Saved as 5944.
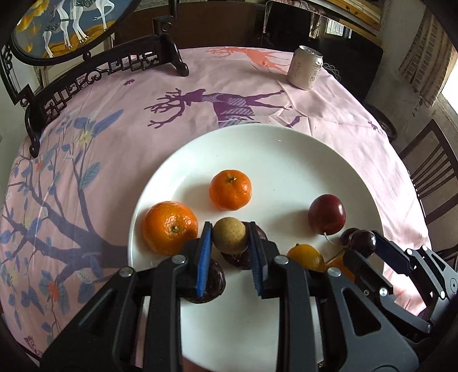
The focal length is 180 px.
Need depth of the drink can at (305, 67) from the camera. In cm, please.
27.3cm
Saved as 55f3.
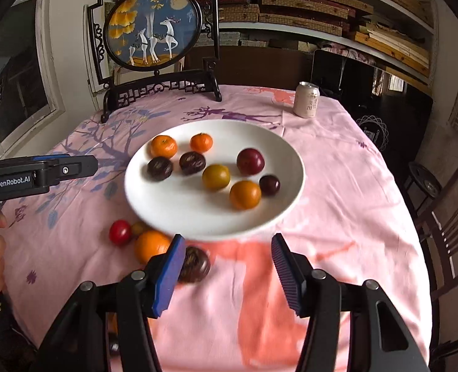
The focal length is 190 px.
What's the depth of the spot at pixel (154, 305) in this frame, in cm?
6.2cm
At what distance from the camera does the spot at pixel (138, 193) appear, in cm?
23.3cm
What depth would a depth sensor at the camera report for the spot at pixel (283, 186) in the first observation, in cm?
18.5cm
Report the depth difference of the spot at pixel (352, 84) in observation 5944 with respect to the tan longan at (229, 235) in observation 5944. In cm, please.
80.2cm
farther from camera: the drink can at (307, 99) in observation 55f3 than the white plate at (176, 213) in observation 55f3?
Yes
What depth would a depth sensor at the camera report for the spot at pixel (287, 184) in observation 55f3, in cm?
24.9cm
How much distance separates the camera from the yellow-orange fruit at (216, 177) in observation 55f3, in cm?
24.0cm
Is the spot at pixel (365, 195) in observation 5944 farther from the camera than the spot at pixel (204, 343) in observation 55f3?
Yes
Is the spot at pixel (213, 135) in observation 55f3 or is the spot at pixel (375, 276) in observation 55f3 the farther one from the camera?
The spot at pixel (213, 135) in observation 55f3
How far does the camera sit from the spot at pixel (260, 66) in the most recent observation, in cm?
101.7cm
